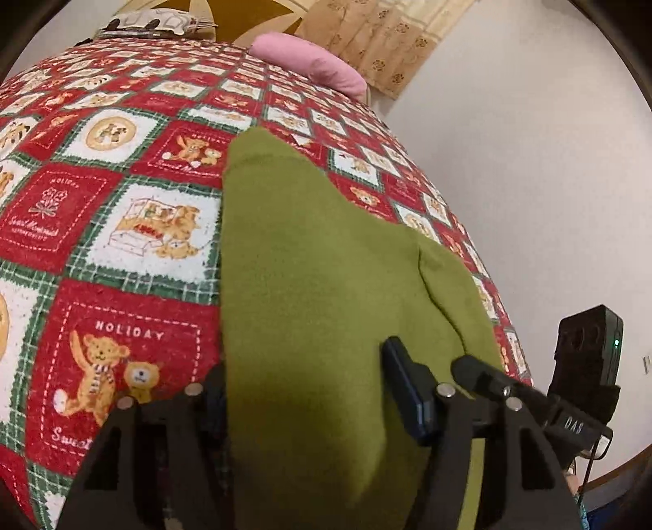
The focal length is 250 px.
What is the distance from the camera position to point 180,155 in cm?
16.5

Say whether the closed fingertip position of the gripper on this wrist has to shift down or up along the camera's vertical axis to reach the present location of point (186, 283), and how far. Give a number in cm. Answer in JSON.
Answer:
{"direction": "up", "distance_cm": 3.2}

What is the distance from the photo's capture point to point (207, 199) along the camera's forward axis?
0.15 meters

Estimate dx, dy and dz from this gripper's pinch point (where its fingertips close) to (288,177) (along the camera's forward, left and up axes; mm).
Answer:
(0, 17, 91)

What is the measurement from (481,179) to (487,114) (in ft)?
1.68

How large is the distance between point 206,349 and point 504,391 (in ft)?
0.54

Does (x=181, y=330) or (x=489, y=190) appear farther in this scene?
(x=489, y=190)

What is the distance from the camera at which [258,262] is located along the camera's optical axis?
0.325 feet

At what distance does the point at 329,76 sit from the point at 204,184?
97.2 centimetres

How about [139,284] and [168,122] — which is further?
[168,122]

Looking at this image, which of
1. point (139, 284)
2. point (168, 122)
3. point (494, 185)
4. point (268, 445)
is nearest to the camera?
point (268, 445)

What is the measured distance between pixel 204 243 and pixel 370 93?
5.325ft

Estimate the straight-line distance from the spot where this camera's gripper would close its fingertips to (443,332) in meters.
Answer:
0.08

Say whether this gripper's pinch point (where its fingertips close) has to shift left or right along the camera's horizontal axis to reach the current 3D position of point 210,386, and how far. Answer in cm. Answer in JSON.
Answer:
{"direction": "left", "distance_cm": 3.8}

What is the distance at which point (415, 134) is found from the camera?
5.021 feet

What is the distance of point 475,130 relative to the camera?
4.021ft

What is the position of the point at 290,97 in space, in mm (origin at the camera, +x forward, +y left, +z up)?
(427, 61, 385)

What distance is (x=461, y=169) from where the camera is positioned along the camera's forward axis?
1.36 metres

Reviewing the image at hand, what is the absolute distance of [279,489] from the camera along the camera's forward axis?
61 millimetres

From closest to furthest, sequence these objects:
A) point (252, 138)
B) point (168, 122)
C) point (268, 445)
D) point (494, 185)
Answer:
point (268, 445)
point (252, 138)
point (168, 122)
point (494, 185)

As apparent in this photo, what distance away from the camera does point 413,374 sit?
8.4cm

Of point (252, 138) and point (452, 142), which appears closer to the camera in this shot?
point (252, 138)

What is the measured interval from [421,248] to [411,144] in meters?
1.83

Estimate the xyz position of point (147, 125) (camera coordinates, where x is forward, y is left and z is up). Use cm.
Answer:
(16.1, 16.2, 14.5)

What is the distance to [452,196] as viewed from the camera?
1.43 metres

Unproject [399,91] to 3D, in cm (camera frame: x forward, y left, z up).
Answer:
(121.6, -51.6, 120.8)

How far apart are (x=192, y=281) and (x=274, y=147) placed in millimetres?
98
